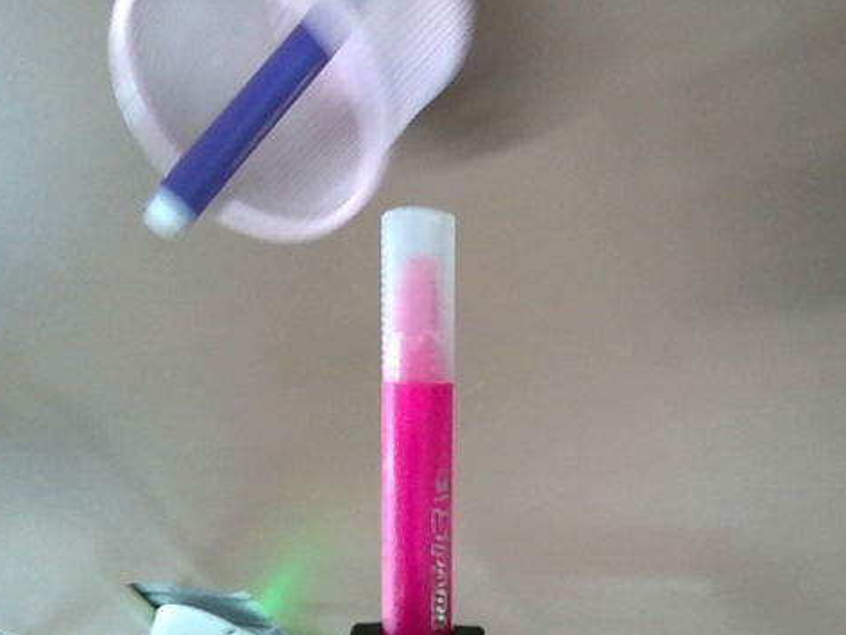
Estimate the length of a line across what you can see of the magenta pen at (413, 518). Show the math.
Actual span ≈ 1.5 cm
Endpoints: (381, 518), (451, 518)
Span in pixels = 451 - 381 = 70 px
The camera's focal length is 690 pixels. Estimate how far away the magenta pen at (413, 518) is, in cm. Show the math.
Depth = focal length * actual span / span in pixels = 690 * 1.5 / 70 = 14.8 cm
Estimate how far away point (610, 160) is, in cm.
28.0
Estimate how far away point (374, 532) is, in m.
0.550
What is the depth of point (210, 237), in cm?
37.8
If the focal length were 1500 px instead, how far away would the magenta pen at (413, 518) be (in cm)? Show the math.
Depth = focal length * actual span / span in pixels = 1500 * 1.5 / 70 = 32.1 cm
